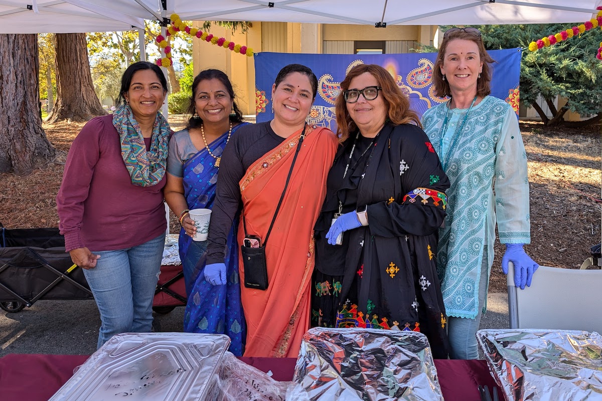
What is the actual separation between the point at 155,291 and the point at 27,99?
4.85 meters

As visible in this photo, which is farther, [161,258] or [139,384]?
[161,258]

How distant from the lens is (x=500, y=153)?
5.58 ft

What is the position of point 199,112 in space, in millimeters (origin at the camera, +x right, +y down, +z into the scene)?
(-493, -430, 2121)

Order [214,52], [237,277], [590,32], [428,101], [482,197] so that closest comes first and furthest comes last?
[482,197] < [237,277] < [428,101] < [590,32] < [214,52]

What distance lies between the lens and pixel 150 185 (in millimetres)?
1964

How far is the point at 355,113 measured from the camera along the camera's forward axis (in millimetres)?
1698

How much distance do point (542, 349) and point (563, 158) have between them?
21.2 feet

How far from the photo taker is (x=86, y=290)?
2.62 m

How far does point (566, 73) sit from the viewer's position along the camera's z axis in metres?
6.64

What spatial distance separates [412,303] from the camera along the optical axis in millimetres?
1611

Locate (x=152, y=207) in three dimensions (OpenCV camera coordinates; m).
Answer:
(-0.70, 0.03, 2.05)

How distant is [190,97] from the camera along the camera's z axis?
2.27 meters

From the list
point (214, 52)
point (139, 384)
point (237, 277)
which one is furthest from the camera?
point (214, 52)

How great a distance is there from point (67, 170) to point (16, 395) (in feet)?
3.25

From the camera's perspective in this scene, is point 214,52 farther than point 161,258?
Yes

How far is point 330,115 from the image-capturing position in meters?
3.81

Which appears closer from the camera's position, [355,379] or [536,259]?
[355,379]

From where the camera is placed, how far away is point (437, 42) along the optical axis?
890 centimetres

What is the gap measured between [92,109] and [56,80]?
0.81 meters

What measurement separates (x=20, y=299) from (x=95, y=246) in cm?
113

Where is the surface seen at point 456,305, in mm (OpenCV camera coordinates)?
(616, 415, 1725)

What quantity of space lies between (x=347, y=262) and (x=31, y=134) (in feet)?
20.0
